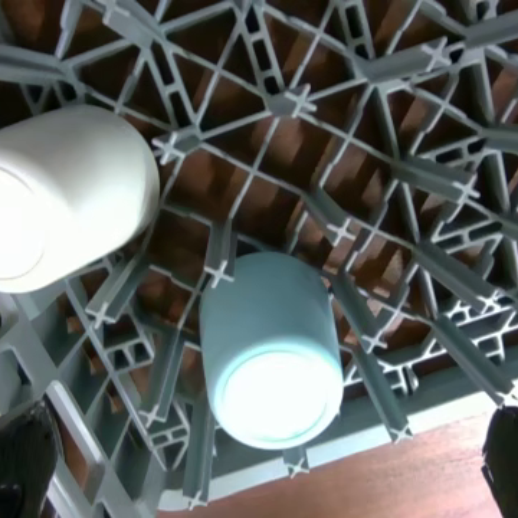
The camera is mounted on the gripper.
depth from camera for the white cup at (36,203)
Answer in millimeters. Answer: 167 millimeters
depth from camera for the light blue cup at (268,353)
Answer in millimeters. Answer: 196 millimeters
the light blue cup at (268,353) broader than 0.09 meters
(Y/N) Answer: N
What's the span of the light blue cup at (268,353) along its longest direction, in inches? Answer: 3.9 inches
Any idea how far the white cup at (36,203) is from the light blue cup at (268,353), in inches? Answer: 4.2 inches
